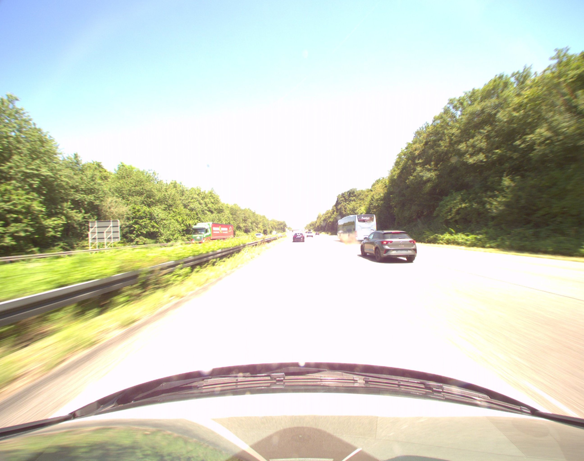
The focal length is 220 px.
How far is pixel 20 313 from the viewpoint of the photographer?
2.79 m

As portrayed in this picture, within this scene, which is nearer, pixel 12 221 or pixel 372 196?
pixel 12 221

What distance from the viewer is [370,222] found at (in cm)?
2421

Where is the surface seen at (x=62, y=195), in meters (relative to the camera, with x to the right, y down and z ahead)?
(-30.15, -4.33, 28.27)

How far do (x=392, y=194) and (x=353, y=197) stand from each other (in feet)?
131

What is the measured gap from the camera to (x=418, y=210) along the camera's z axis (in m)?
36.1

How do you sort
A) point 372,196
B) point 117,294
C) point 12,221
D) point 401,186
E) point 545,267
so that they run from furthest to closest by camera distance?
1. point 372,196
2. point 401,186
3. point 12,221
4. point 545,267
5. point 117,294

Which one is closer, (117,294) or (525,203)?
(117,294)

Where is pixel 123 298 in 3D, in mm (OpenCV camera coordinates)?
(-3510, 1379, 4432)

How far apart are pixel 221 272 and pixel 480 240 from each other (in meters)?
21.3

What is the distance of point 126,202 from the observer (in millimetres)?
39339

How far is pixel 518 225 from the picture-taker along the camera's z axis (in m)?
17.5

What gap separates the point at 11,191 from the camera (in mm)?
20889

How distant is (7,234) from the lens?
2047cm

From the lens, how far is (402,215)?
3727 cm

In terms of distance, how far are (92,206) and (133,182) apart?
9.75 meters

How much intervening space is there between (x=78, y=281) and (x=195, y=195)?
225 feet

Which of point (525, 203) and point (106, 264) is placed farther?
point (525, 203)

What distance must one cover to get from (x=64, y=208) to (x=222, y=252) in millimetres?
30353

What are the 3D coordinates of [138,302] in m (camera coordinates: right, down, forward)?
(-3.46, 1.59, 4.79)

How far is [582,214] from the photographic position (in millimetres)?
13263

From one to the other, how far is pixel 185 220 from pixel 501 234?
53.7m

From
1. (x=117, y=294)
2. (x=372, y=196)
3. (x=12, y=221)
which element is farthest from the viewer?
(x=372, y=196)
